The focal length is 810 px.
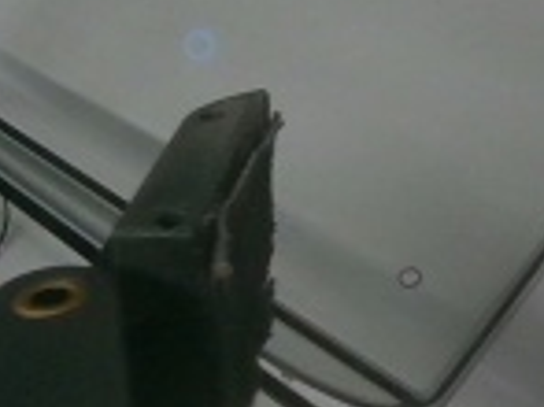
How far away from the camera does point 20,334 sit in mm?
67

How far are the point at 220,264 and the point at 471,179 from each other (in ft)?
0.273

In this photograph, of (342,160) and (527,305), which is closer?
(527,305)

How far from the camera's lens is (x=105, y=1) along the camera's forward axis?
0.220m

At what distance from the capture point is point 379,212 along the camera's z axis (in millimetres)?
153

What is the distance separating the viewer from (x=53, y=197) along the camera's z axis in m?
0.128

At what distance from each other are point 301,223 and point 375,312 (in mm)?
25

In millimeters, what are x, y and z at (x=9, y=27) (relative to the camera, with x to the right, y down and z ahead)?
(-73, -50, 233)

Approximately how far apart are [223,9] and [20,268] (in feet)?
0.249

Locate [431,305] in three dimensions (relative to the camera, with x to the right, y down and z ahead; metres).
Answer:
(0.028, 0.018, 0.140)

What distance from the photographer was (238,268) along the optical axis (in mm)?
83

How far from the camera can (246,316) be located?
3.36 inches

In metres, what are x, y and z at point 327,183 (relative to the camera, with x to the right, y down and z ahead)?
(0.011, -0.004, 0.161)

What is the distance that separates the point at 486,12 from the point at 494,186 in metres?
0.041

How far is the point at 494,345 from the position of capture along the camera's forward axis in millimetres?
132

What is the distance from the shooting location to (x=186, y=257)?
0.073 metres

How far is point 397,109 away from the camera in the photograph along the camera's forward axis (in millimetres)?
162

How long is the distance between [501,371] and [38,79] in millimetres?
142
